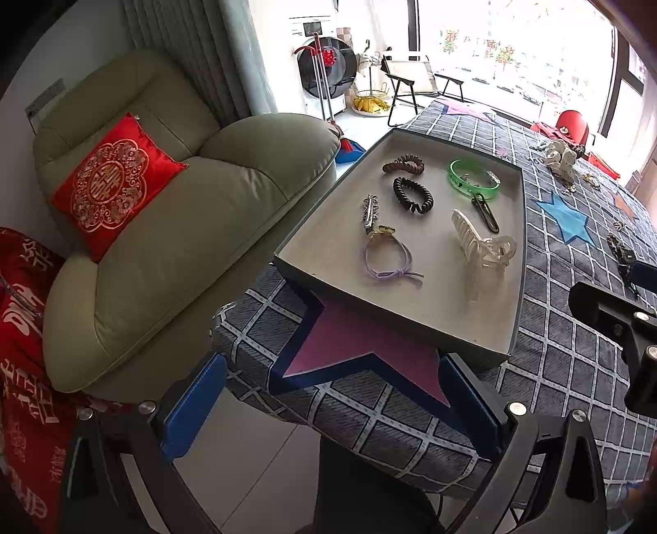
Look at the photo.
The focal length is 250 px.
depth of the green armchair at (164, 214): 500 millimetres
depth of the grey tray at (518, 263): 198 millimetres
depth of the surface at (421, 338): 185 millimetres
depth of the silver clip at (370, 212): 267 millimetres
